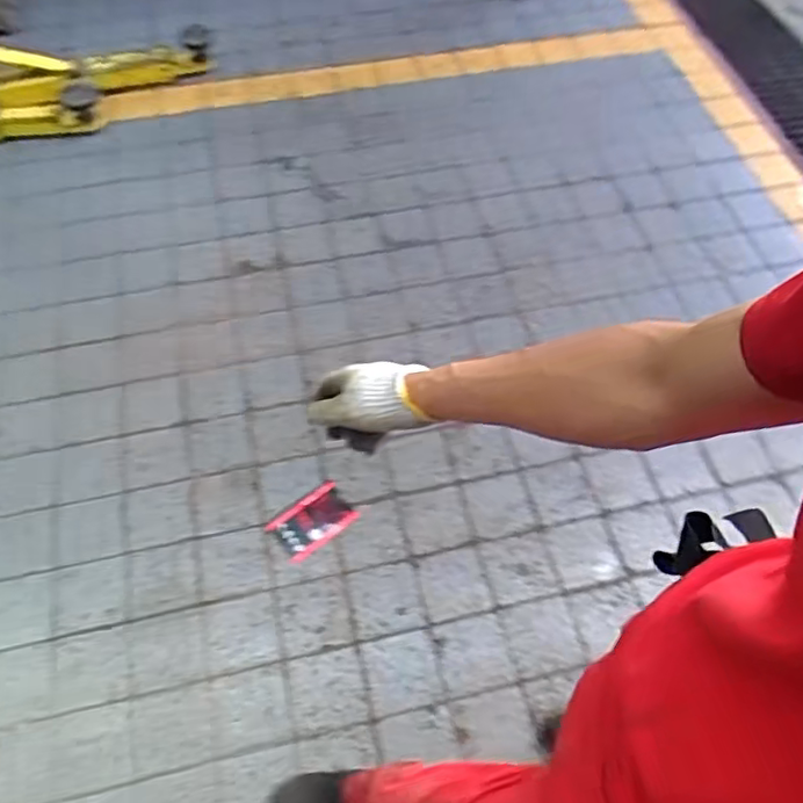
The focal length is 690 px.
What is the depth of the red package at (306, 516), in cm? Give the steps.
Edges: (280, 545), (344, 498)
Actual span ~ 18.3 cm
Span in the image = sqrt((344 - 280)**2 + (545 - 498)**2) = 79 px
Distance from the camera = focal length * actual span / span in the image = 690 * 18.3 / 79 = 159.8 cm
